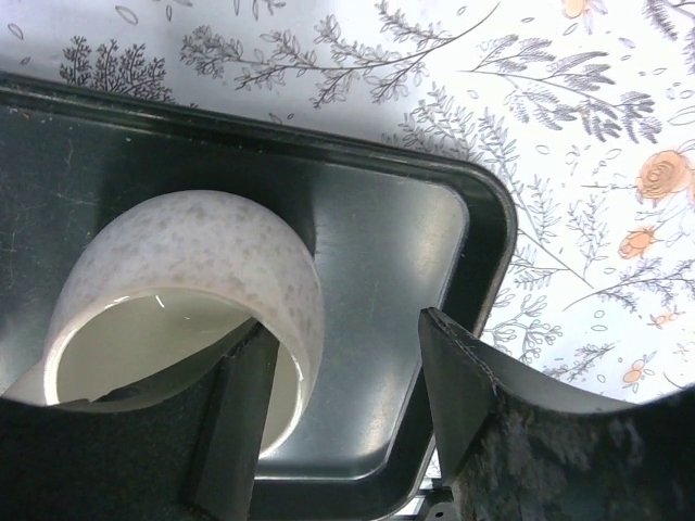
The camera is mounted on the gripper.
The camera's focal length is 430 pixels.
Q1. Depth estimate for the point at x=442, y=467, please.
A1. 11.8 cm

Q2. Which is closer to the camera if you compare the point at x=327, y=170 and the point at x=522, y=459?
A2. The point at x=522, y=459

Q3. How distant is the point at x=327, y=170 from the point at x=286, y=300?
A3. 7.9 cm

